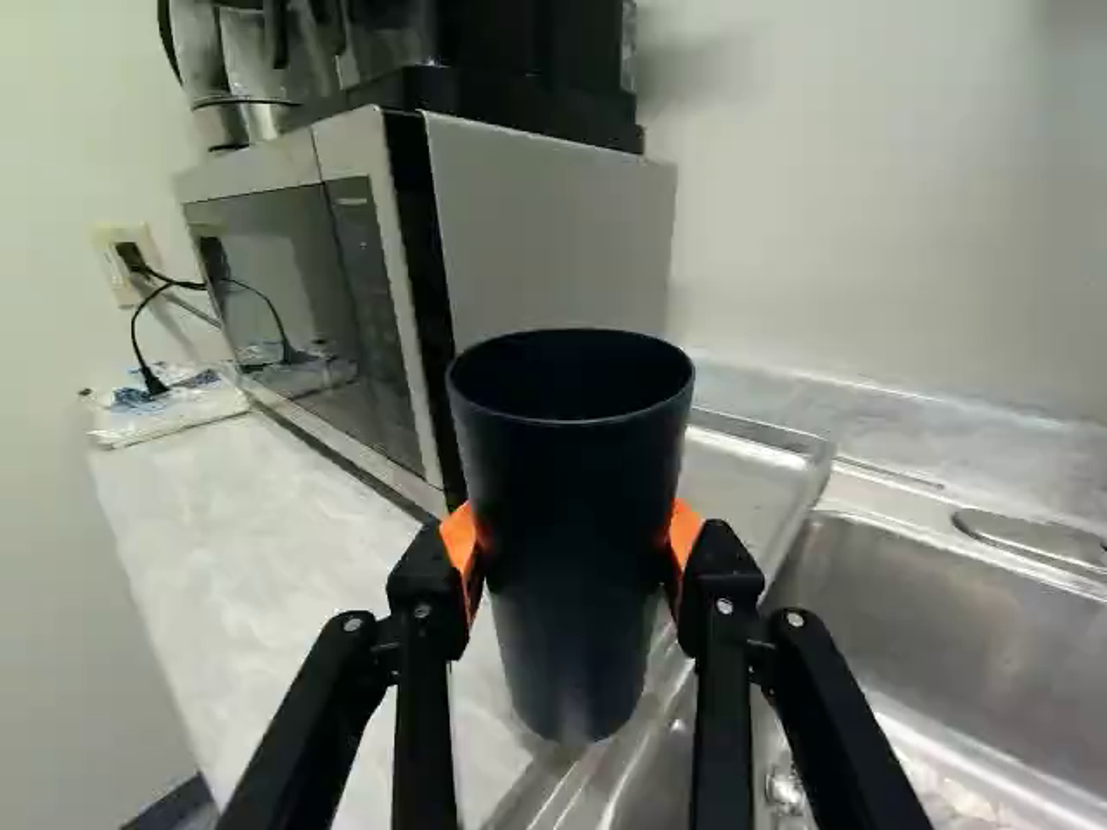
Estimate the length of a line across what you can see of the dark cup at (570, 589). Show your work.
Real size ≈ 17.6 cm
Edges: (570, 329), (570, 742)
Apparent size = 742 − 329 = 413 px
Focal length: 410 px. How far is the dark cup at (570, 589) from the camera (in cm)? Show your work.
Depth = focal length × real size / apparent size = 410 × 17.6 / 413 = 17.5 cm
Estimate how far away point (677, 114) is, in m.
0.510
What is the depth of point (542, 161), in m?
0.316
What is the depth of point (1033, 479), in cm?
40.5
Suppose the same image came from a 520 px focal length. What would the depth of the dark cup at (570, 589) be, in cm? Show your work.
Depth = focal length × real size / apparent size = 520 × 17.6 / 413 = 22.2 cm
